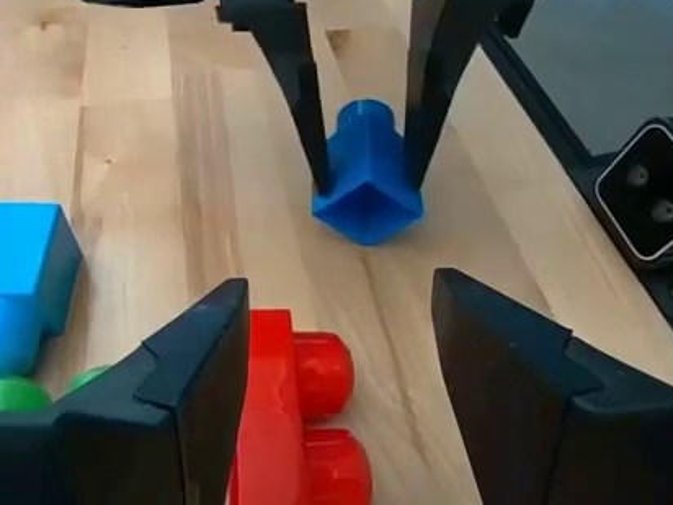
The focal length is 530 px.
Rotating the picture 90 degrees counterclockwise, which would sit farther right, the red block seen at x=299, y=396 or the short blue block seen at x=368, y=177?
the red block
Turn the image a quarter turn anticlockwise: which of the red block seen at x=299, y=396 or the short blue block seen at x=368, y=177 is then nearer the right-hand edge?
the red block
